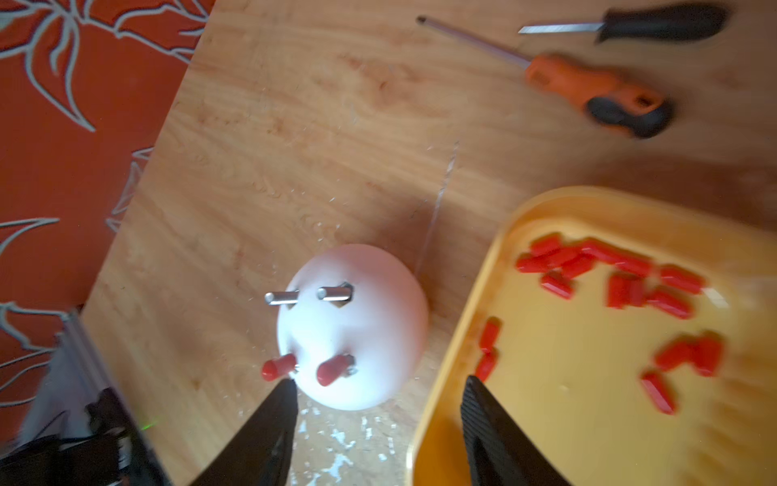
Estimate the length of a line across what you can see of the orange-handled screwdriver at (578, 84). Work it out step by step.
Actual size ≈ 20.5 cm
Edges: (461, 30), (667, 125)
Apparent size = √((667 - 461)² + (125 - 30)²) = 227 px
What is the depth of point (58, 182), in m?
0.479
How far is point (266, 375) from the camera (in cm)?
16.3
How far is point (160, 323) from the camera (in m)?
0.429
